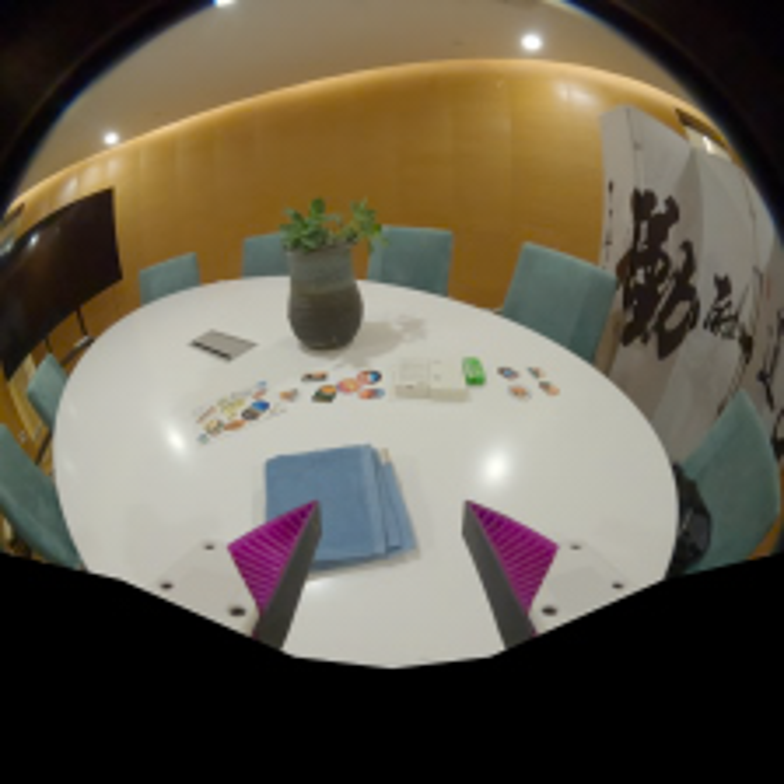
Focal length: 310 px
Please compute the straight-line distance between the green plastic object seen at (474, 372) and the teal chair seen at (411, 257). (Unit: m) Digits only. 1.138
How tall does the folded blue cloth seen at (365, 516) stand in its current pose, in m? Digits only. 0.057
